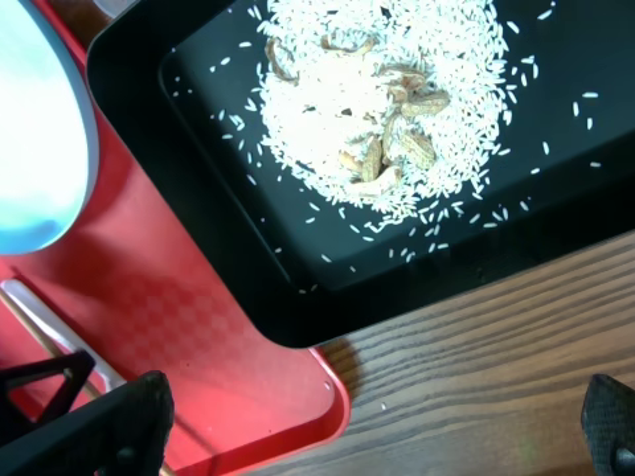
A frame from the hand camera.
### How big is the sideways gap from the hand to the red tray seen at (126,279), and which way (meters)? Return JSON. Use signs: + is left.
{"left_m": 0.178}

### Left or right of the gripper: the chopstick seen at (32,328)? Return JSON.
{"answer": "left"}

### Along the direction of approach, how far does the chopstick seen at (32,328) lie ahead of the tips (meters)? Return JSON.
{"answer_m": 0.203}

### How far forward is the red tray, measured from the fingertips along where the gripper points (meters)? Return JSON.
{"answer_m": 0.188}

